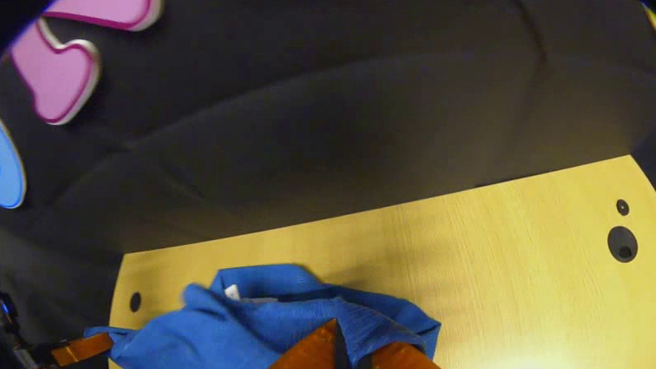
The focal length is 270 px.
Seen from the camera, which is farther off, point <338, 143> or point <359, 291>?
I think point <359, 291>.
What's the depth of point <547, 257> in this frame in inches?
Somewhere near 8.2 inches.
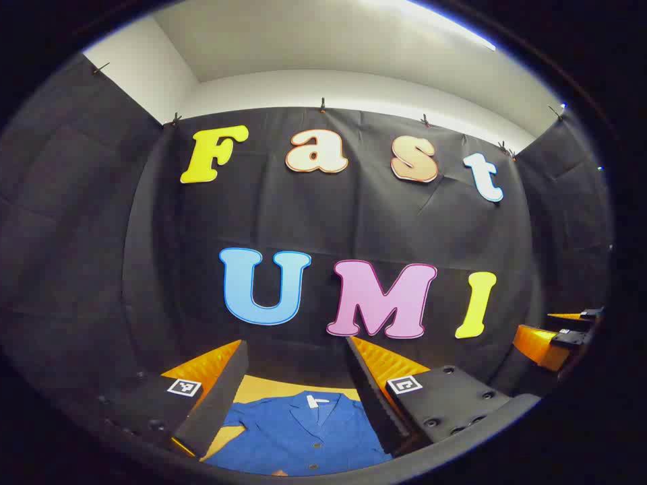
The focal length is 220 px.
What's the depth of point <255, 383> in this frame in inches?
Somewhere near 24.7 inches.
